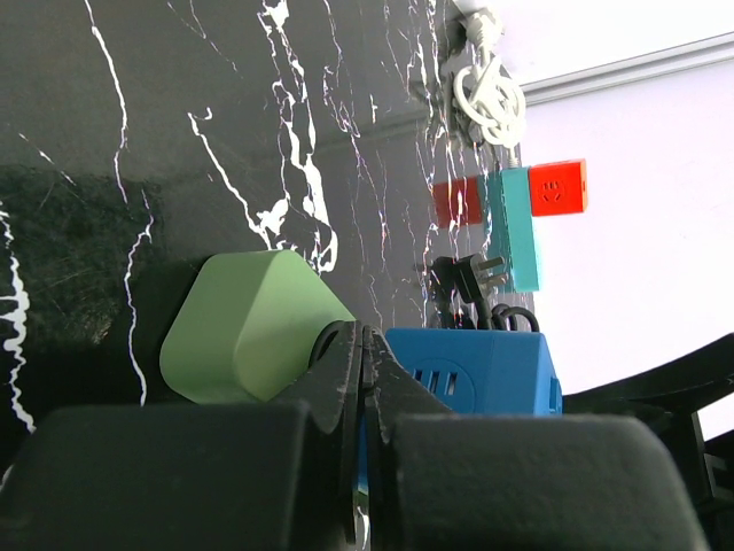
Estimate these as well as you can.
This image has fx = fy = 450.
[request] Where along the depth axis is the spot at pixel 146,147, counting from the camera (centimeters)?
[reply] Approx. 12.5 centimeters.
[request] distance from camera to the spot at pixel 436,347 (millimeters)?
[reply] Approx. 158 millimeters.
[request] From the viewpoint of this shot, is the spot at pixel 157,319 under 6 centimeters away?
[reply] No.
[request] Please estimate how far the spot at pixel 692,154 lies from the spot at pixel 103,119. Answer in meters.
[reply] Approx. 0.749 meters.
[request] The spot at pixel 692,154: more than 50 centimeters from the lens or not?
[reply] Yes.
